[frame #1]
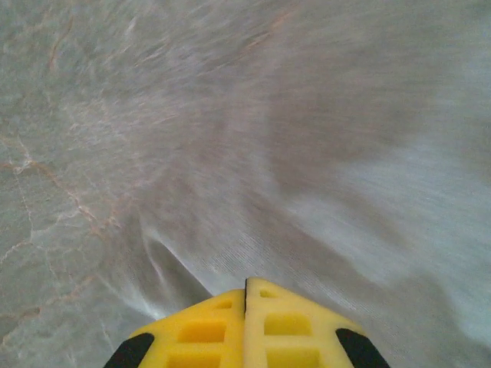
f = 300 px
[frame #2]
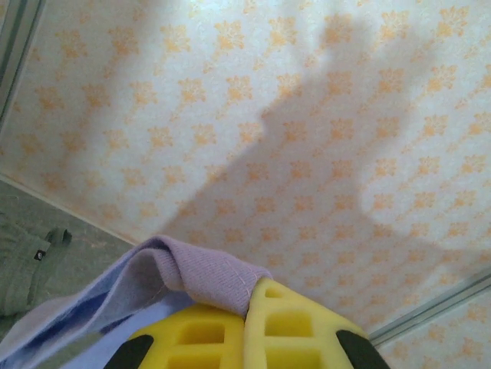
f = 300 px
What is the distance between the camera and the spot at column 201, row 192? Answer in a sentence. The distance from the camera to the spot at column 201, row 192 comes out to 702 mm.
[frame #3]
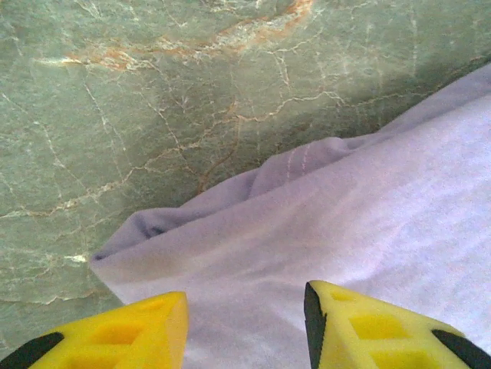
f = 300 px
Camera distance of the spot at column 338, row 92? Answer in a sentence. The spot at column 338, row 92 appears at a camera distance of 125 mm.
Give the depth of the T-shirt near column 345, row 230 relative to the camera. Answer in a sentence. The depth of the T-shirt near column 345, row 230 is 119 mm.
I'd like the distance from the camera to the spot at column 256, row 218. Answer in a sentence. From where the picture was taken, the spot at column 256, row 218 is about 111 mm away.
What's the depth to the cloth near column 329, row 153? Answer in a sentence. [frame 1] The distance from the camera to the cloth near column 329, row 153 is 169 mm.
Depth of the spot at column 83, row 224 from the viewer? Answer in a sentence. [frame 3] From the look of it, the spot at column 83, row 224 is 125 mm from the camera.
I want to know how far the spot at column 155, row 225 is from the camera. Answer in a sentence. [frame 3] Relative to the camera, the spot at column 155, row 225 sits at a depth of 118 mm.
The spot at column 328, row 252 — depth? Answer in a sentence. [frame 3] The camera sees the spot at column 328, row 252 at a depth of 122 mm.
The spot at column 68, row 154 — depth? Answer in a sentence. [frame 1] In camera coordinates, the spot at column 68, row 154 has a depth of 160 mm.
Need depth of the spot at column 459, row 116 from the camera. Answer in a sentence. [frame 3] The picture puts the spot at column 459, row 116 at a depth of 113 mm.
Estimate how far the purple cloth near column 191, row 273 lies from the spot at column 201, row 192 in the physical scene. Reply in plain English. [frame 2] Straight-line distance, the spot at column 201, row 192 to the purple cloth near column 191, row 273: 630 mm.
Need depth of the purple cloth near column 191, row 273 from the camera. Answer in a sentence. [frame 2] In camera coordinates, the purple cloth near column 191, row 273 has a depth of 77 mm.
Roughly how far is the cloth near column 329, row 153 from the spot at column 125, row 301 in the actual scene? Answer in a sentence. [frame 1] The distance of the cloth near column 329, row 153 from the spot at column 125, row 301 is about 139 mm.
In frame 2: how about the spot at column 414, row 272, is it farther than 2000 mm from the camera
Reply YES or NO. NO.
